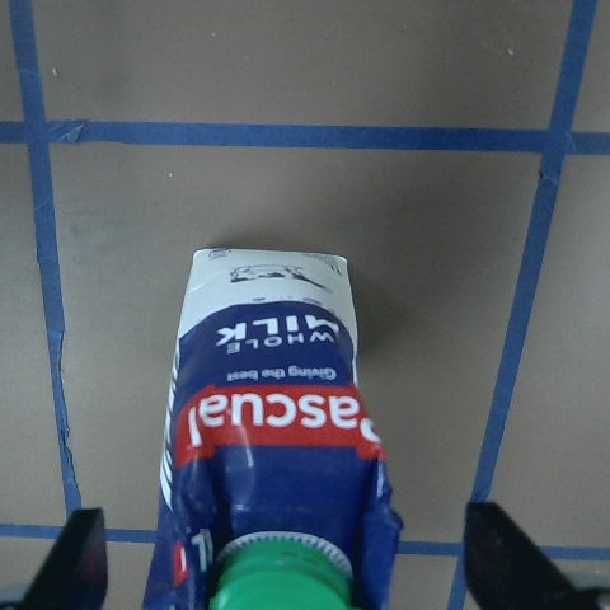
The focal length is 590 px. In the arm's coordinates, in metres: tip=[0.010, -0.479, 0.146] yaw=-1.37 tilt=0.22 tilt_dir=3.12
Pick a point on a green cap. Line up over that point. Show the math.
Green cap: pixel (282, 575)
Spot straight below the gripper: (274, 323)
Gap right in the image ≈ -0.001 m
Gap up in the image ≈ 0.016 m (measured in the arm's xy plane; from this camera angle, the point appears below the landing spot)
Image right, in the arm's axes = (cos(yaw), sin(yaw)) = (cos(-1.37), sin(-1.37)) = (0.199, -0.980)
Image up, in the arm's axes = (-sin(yaw), cos(yaw)) = (0.980, 0.199)
Move = gap right · image right + gap up · image up = -0.001 · (0.199, -0.980) + 0.016 · (0.980, 0.199) = (0.015, 0.004) m
New position = tip + move = (0.010, -0.479) + (0.015, 0.004) = (0.025, -0.475) m
Length of the move = √(0.015² + 0.004²) = 0.016 m
Lined up already (within 0.02 m)? 0.016 < 0.02, so yes
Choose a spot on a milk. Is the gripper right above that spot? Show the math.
Milk: pixel (267, 381)
Spot straight below the gripper: (274, 323)
Gap right in the image ≈ -0.004 m
Gap up in the image ≈ 0.044 m (measured in the arm's xy plane; from this camera angle, the point appears below the landing spot)
Image right, in the arm's axes = (cos(yaw), sin(yaw)) = (cos(-1.37), sin(-1.37)) = (0.199, -0.980)
Image up, in the arm's axes = (-sin(yaw), cos(yaw)) = (0.980, 0.199)
Move = gap right · image right + gap up · image up = -0.004 · (0.199, -0.980) + 0.044 · (0.980, 0.199) = (0.042, 0.013) m
New position = tip + move = (0.010, -0.479) + (0.042, 0.013) = (0.052, -0.466) m
Length of the move = √(0.042² + 0.013²) = 0.044 m
Lined up (within 0.02 m)? 0.044 ≥ 0.02, so no
